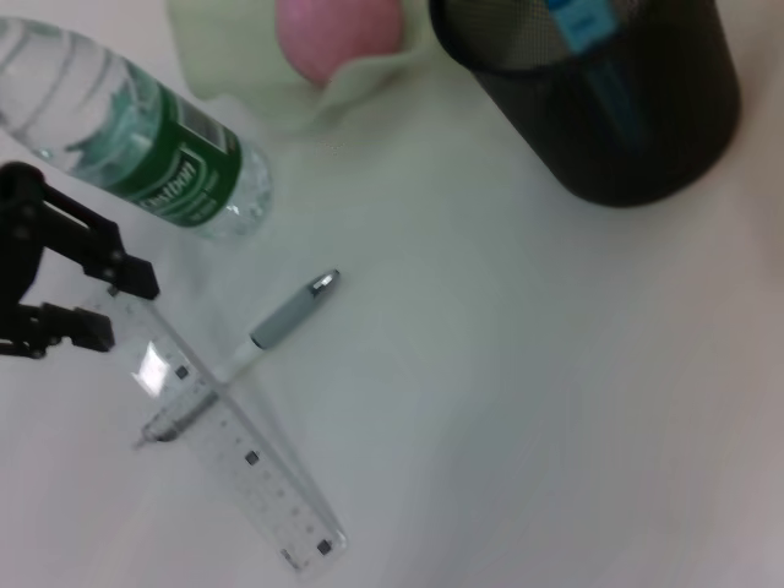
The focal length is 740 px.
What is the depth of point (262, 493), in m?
0.35
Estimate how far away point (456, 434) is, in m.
0.31
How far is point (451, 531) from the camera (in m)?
0.30
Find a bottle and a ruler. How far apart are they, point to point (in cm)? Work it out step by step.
Bottle: at (77, 103), depth ≈ 32.0 cm
Ruler: at (282, 502), depth ≈ 34.6 cm
Difference across the image ≈ 19.7 cm
Depth difference = 34.6 − 32.0 = 2.6 cm
Straight-line distance = √(difference across the image² + depth difference²) = √(19.7² + 2.6²) = 19.9 cm
